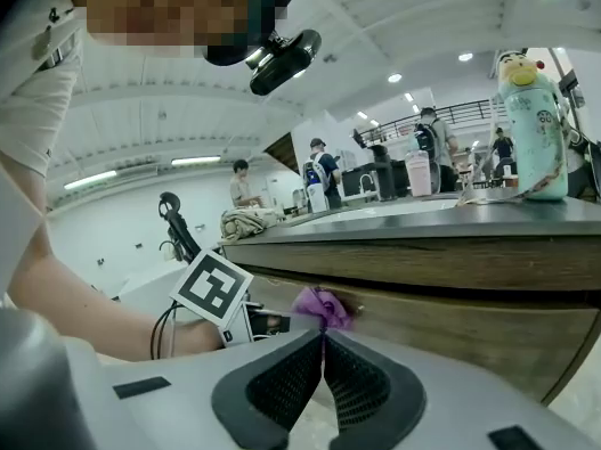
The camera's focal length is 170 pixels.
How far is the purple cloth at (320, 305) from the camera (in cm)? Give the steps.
Real span ≈ 8.8 cm
Opposite edges: (299, 295), (351, 321)
Span in the image = √((351 − 299)² + (321 − 295)²) = 58 px
Depth = focal length × real span ÷ span in the image = 170 × 8.8 ÷ 58 = 25.8 cm
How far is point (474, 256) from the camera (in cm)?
12.5
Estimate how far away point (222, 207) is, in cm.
476.2
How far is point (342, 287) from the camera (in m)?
0.250
